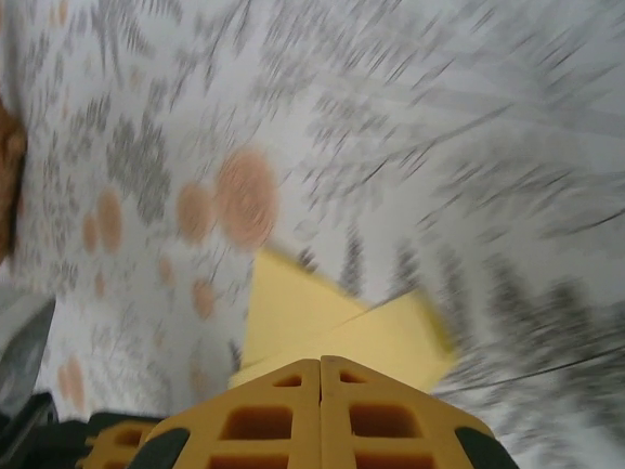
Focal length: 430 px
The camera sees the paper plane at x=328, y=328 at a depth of 0.14 m.
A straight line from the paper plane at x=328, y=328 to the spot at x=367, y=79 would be 0.08 m long.
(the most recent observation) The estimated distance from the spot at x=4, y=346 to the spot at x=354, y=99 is 0.13 m.
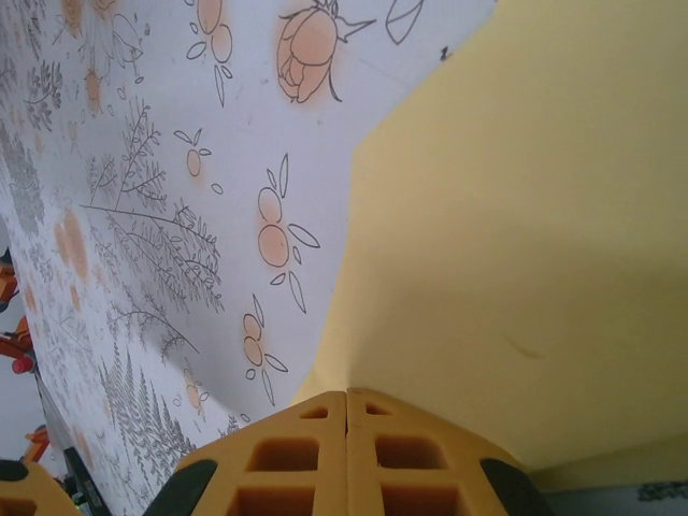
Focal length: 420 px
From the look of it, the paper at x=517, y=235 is 0.06 m from the camera.
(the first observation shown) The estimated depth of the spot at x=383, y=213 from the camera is 0.12 m.
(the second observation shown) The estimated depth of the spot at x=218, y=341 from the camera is 0.14 m.
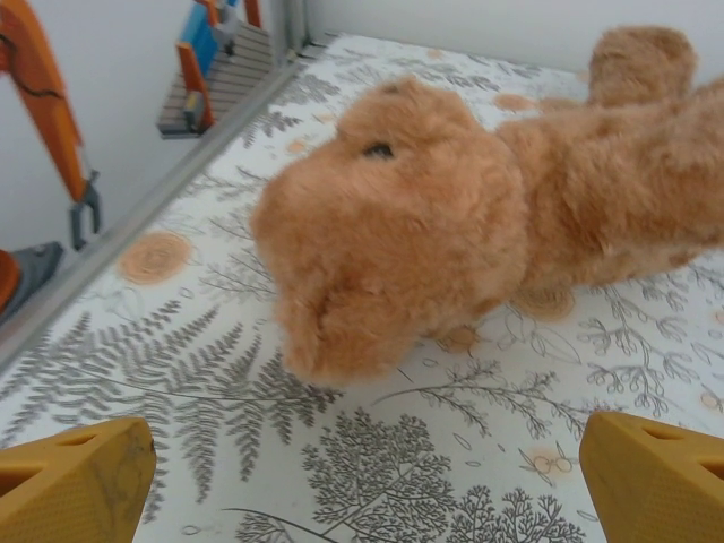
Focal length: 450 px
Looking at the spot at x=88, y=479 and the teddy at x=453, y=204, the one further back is the teddy at x=453, y=204.
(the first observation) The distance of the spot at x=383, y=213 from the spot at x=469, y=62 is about 0.04 m.
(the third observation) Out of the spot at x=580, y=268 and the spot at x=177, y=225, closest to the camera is the spot at x=580, y=268.
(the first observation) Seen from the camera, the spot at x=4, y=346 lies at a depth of 0.13 m.
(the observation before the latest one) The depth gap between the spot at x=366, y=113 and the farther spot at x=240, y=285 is 0.05 m.
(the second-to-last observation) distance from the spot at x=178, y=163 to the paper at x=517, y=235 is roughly 0.11 m
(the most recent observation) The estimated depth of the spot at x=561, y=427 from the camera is 0.19 m.
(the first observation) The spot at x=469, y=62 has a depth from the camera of 0.10 m.
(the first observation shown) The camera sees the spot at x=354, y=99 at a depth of 0.12 m.
